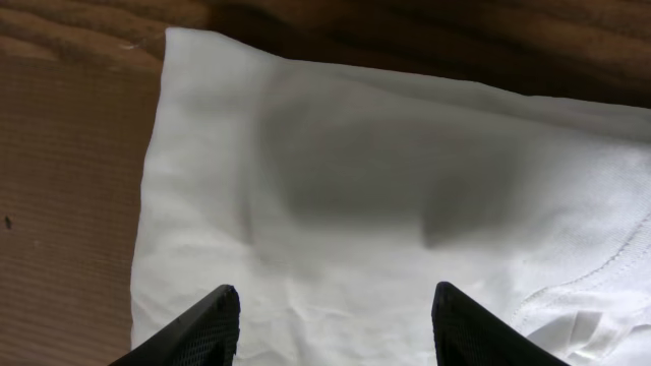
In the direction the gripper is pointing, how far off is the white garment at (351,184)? 0.045 meters more.
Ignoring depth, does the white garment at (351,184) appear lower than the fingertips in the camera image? No.
